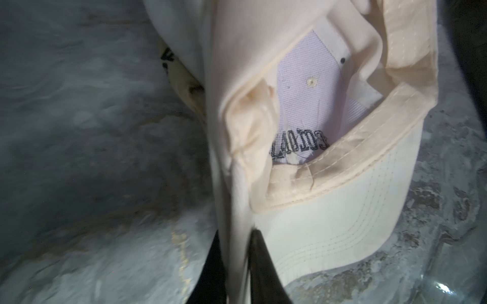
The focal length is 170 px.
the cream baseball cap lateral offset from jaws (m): right 0.073
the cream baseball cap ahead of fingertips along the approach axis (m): 0.108
